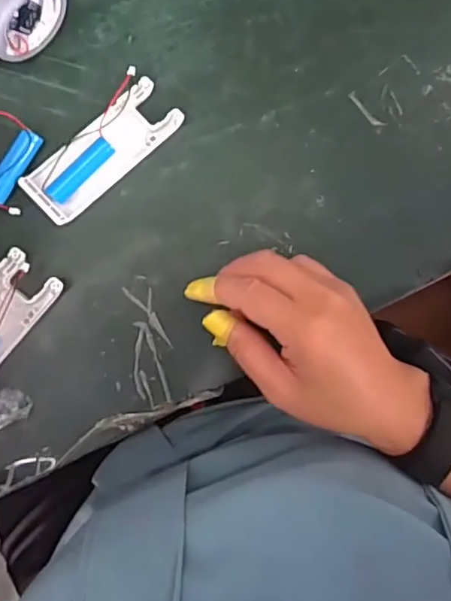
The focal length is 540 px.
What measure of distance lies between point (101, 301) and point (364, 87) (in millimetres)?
234

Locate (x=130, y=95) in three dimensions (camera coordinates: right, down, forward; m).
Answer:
(-0.063, -0.138, 0.348)

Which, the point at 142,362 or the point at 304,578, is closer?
the point at 304,578

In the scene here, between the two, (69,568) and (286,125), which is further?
(286,125)

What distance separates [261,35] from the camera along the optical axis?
1.170 feet

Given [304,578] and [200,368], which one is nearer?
[304,578]

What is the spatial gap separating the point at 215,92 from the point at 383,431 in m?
0.243

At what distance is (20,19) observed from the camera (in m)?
0.318

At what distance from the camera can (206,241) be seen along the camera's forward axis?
36.2 centimetres

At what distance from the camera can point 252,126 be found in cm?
36.1

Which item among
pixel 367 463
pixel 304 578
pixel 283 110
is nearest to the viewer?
pixel 304 578

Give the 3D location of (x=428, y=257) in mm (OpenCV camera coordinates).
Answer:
(143, -32, 364)

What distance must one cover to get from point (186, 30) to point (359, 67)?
0.127m

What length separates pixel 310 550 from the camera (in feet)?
0.953

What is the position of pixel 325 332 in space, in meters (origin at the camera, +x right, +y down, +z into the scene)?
(0.056, 0.015, 0.301)

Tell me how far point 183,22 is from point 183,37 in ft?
0.037

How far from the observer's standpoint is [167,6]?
0.356 meters

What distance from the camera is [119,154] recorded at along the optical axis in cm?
35.3

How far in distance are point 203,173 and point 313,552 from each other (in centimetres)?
22.9

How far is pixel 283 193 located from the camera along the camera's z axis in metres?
0.364

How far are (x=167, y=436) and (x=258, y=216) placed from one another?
22.1 centimetres

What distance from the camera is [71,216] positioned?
1.165 feet

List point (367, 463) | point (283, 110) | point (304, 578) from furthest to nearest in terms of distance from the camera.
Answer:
point (283, 110), point (367, 463), point (304, 578)
